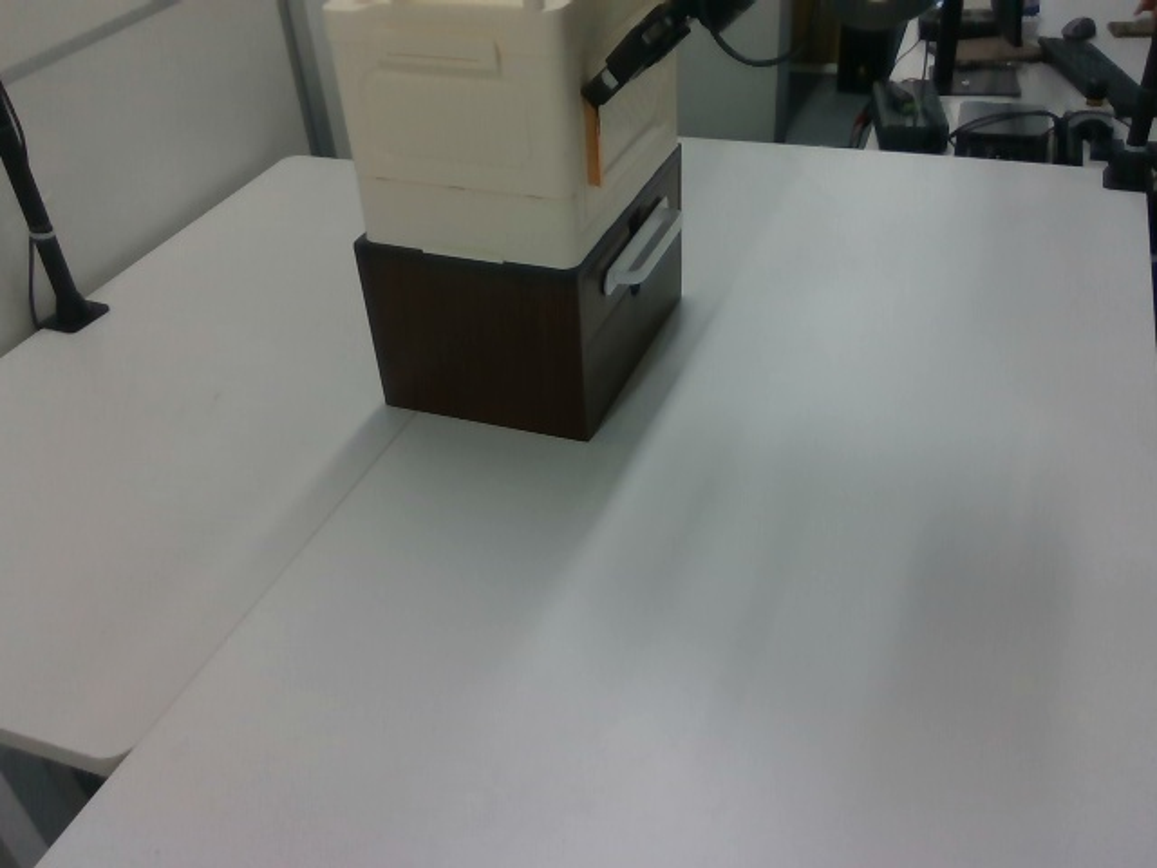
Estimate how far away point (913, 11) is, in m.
0.812
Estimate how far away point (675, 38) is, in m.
0.975
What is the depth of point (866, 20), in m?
0.827
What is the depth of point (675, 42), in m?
0.977
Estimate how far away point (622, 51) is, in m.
0.964
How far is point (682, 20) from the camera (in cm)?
95.0
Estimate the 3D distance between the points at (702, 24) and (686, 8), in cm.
2.1
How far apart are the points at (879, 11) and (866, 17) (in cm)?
1.2
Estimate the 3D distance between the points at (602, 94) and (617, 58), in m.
0.047
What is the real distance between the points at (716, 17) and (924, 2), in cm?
20.0
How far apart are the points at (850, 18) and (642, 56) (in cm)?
19.1
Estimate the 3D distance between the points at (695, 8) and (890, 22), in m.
0.188
